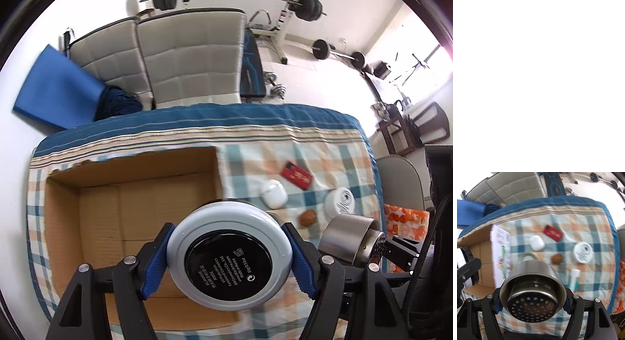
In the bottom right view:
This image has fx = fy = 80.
(1) Find the depth of the steel strainer @ (533, 288).
Solution: 0.067 meters
(2) If I'm looking through this camera, how far away is the red card box @ (553, 232)?
Solution: 0.233 meters
(3) Find the distance between the spot at pixel (562, 206) and the red card box @ (553, 232).
Solution: 0.104 meters
(4) From the camera, how far is the walnut @ (556, 259)?
Solution: 0.229 meters
(5) Compute the depth of the white jar @ (583, 252) in camera coordinates.
Solution: 0.213 meters
(6) Tell me the distance from the viewpoint to the white case @ (537, 243).
Solution: 0.240 meters
